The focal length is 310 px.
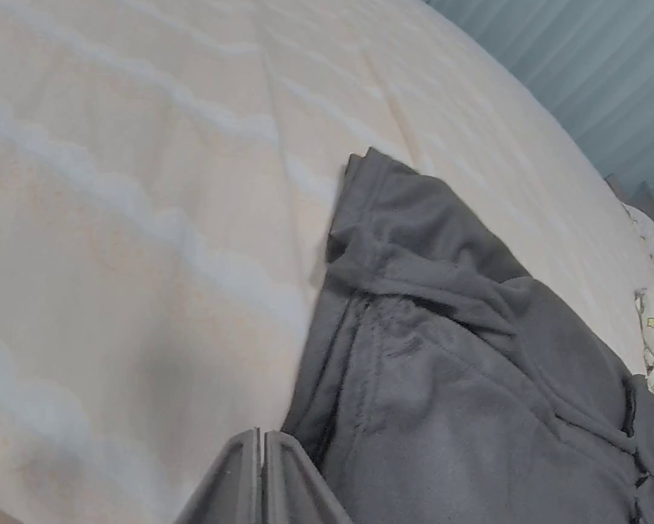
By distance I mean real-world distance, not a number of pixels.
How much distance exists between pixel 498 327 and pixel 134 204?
0.586 feet

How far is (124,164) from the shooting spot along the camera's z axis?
0.360ft

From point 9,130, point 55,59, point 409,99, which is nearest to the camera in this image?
point 9,130

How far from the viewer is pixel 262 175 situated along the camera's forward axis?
14.5 centimetres

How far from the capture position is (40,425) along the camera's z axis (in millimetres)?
58

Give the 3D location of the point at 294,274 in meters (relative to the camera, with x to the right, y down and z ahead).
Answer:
(-0.013, 0.005, 0.128)

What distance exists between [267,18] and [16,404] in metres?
0.343

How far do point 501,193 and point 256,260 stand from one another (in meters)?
0.273

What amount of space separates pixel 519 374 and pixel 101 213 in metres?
0.207

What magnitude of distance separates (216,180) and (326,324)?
0.078 meters

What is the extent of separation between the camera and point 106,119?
0.378 feet

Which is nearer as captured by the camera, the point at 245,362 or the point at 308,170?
the point at 245,362

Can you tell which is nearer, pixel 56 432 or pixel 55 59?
pixel 56 432

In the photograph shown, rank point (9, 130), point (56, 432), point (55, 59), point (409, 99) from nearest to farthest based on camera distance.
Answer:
1. point (56, 432)
2. point (9, 130)
3. point (55, 59)
4. point (409, 99)

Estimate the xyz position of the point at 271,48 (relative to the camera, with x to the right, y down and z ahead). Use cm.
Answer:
(-3.8, -17.1, 22.2)

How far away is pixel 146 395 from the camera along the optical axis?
0.079 metres

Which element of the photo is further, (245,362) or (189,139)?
(189,139)

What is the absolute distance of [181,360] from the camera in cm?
9.0

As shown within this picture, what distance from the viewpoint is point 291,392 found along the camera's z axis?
0.104 metres

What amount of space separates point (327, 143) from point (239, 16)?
0.532 ft

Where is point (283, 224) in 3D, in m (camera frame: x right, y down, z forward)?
(-0.019, -0.017, 0.137)

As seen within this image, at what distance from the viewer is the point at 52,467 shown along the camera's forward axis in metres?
0.055

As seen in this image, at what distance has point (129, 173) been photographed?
0.110 meters
